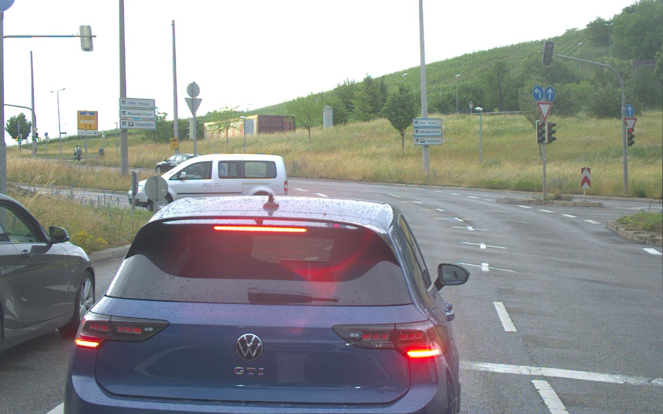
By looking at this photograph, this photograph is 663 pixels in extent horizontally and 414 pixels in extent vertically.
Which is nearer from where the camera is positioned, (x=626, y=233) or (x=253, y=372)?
(x=253, y=372)

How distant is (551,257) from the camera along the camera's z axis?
22986 mm

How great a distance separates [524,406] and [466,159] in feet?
232

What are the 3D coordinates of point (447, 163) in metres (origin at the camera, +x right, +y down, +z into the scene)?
(7.01, -2.30, 69.99)

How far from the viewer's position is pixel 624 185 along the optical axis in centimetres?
5358

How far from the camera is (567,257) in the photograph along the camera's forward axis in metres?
23.0

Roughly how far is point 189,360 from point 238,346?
0.21m

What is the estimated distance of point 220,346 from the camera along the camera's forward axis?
15.4ft

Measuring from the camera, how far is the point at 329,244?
502 cm

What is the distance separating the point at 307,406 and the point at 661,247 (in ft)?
71.2

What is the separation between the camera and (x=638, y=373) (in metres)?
10.1

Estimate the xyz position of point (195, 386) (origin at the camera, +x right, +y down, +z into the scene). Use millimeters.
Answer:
(-537, 732, 4746)

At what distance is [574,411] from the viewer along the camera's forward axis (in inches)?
324

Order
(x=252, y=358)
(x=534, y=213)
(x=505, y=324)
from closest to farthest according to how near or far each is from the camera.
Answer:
1. (x=252, y=358)
2. (x=505, y=324)
3. (x=534, y=213)

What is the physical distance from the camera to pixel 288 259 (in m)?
4.93

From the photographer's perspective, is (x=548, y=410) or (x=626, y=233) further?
(x=626, y=233)

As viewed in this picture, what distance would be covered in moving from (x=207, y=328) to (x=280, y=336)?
297 mm

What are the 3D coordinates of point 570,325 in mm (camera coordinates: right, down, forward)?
(2721, 1381, 13369)

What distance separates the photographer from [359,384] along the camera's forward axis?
185 inches

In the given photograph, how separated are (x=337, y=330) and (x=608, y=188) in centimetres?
5023

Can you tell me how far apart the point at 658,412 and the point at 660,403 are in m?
0.38

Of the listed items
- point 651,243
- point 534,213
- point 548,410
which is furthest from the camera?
point 534,213

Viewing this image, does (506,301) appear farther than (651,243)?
No
